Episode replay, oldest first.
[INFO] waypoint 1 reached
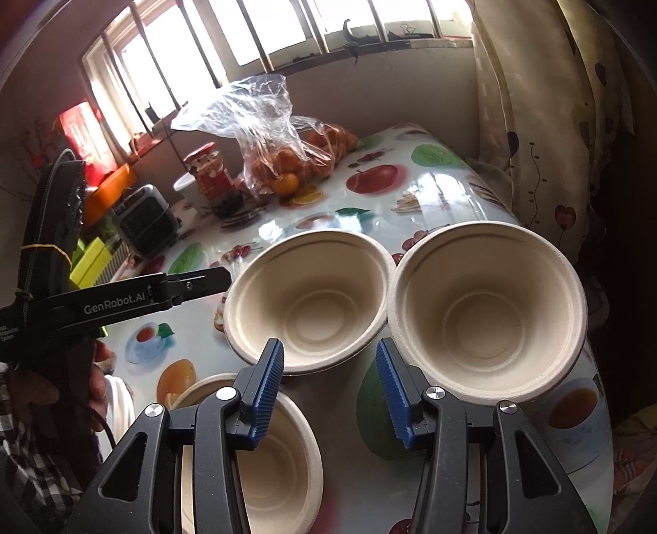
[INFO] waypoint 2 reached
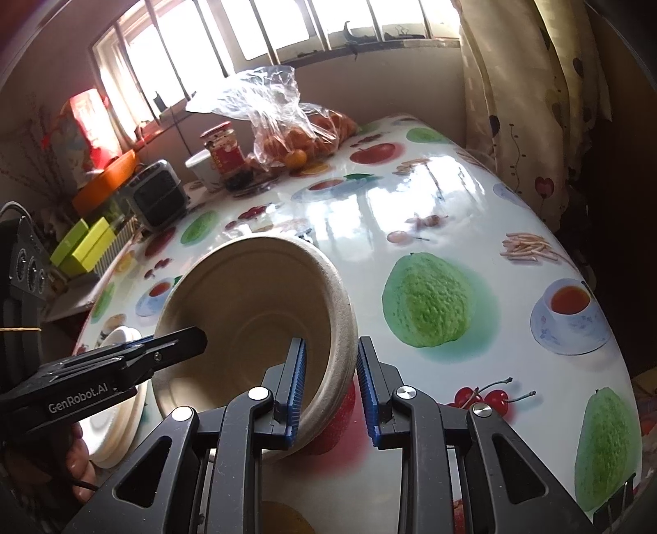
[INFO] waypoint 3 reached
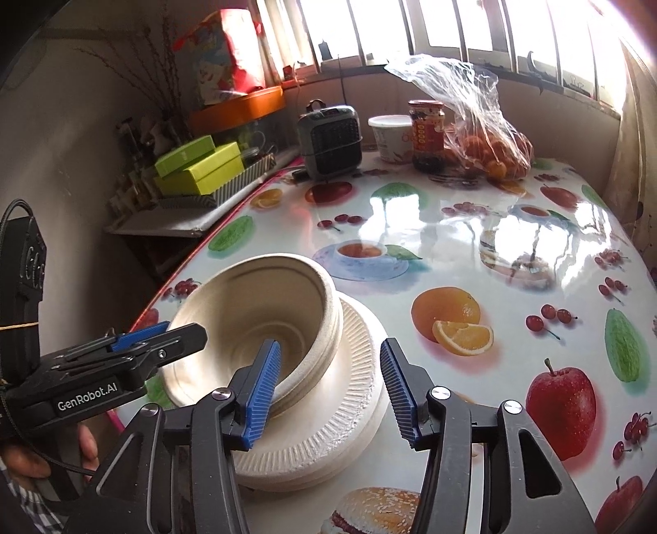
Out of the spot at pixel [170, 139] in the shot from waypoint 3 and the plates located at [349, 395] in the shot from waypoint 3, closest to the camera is the plates located at [349, 395] in the shot from waypoint 3.
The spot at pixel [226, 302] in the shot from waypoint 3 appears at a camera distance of 8 inches.
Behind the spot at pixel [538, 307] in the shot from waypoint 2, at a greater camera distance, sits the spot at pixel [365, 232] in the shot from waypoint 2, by 5 inches.
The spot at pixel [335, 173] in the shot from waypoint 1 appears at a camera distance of 16 inches.
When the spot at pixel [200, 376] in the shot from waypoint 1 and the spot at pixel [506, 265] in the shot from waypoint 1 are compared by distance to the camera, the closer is the spot at pixel [506, 265] in the shot from waypoint 1.
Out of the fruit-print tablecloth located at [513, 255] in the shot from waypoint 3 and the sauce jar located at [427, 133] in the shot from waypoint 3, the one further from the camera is the sauce jar.
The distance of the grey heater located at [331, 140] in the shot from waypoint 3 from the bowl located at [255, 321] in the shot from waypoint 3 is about 14 inches.
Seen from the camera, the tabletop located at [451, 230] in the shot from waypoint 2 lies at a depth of 9 inches.
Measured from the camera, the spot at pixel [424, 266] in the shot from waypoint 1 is 7 inches away.
